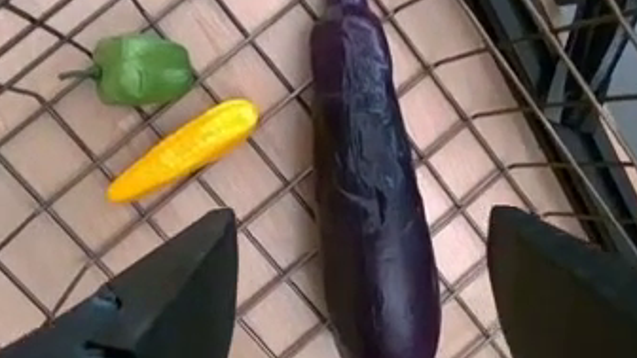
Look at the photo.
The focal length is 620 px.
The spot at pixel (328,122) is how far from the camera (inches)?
approximately 8.8 inches
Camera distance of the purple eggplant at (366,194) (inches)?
approximately 8.7 inches
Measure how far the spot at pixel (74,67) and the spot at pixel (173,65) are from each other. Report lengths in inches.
approximately 1.7 inches
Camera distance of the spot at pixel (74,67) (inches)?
approximately 9.0 inches
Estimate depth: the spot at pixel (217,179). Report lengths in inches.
approximately 9.7 inches
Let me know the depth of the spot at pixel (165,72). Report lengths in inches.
approximately 8.4 inches
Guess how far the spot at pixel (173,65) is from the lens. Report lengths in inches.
approximately 8.5 inches
